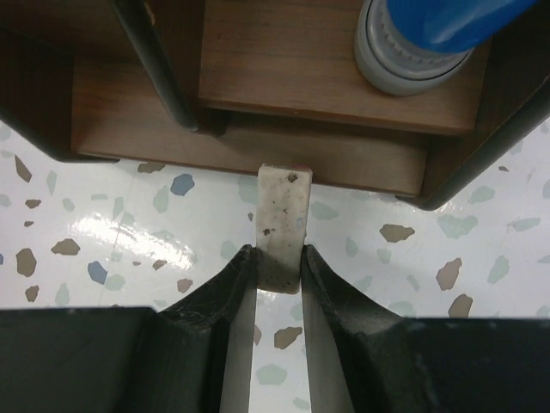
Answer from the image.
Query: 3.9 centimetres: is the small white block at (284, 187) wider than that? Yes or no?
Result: no
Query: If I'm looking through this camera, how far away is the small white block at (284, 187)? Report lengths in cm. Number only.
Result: 13.3
